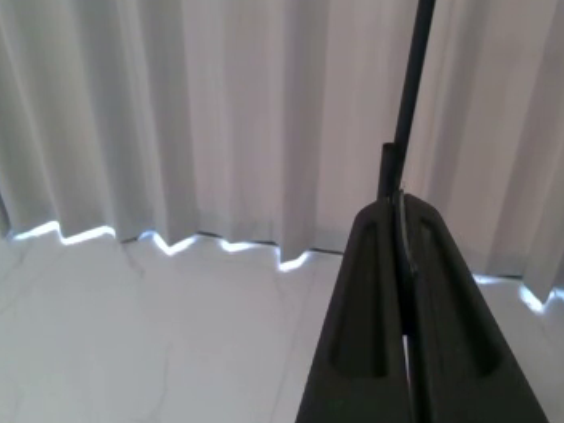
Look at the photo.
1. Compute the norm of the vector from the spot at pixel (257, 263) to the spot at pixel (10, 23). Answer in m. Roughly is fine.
0.9
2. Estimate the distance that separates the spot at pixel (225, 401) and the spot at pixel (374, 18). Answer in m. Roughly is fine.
1.0
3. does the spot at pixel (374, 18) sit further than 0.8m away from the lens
yep
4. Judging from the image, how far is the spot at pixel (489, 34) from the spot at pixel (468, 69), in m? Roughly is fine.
0.1
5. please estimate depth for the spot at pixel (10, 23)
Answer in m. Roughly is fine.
1.4
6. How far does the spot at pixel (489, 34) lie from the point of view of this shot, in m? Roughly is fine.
1.3
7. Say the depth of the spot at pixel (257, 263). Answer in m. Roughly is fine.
1.7
